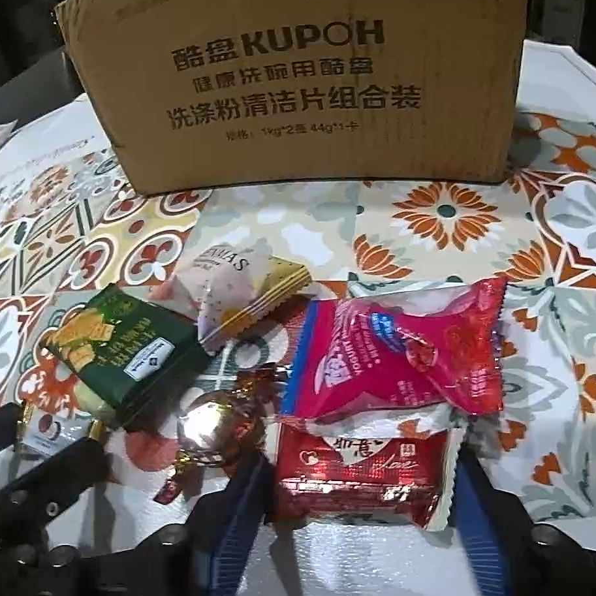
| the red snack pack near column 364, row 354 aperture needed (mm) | 66 |
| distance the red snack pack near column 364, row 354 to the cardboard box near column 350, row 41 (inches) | 5.4 |
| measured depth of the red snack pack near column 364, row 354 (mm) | 125 |
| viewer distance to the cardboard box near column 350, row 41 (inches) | 5.4 |
